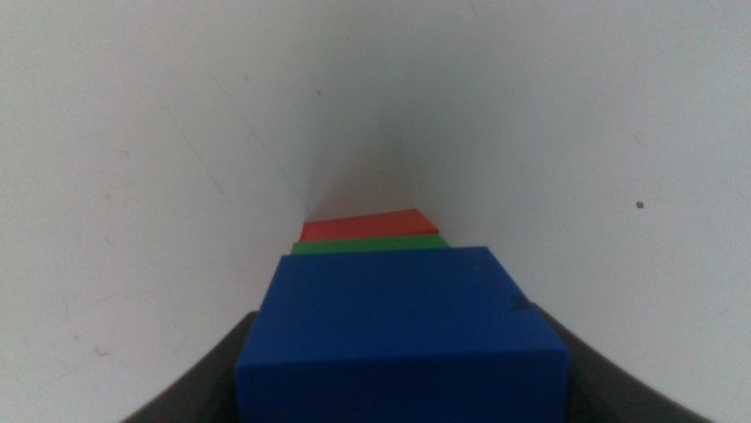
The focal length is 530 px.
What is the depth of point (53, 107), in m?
0.21
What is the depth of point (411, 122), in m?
0.23
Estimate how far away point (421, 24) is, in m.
0.22
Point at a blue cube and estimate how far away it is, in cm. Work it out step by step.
Location: (400, 335)
Edge pixels: (249, 335), (555, 335)
Apparent size = 555 - 249 = 306 px
Physical size: about 5.7 cm
Distance from the camera = focal length * physical size / apparent size = 530 * 5.7 / 306 = 9.9 cm
